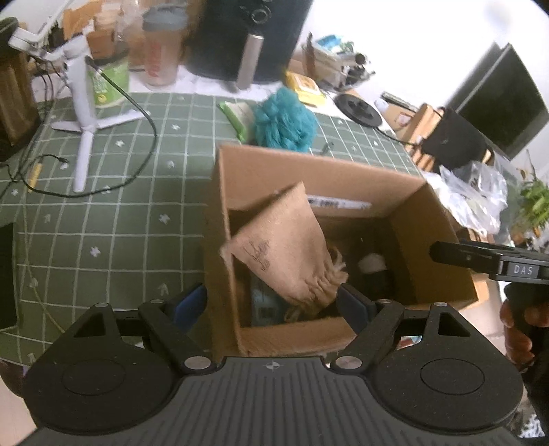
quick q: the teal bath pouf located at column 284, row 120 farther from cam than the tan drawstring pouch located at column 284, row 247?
yep

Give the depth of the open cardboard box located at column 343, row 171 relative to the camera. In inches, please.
The distance between the lens and the open cardboard box located at column 343, row 171 is 9.4 in.

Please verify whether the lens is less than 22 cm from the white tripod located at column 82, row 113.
nope

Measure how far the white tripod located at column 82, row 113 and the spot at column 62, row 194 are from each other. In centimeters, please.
The white tripod located at column 82, row 113 and the spot at column 62, row 194 sit about 12.8 cm from each other.

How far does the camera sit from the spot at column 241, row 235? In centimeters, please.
From where the picture was taken, the spot at column 241, row 235 is about 22.8 cm away.

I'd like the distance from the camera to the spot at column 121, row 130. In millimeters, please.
From the lens, the spot at column 121, row 130 is about 372 mm away.

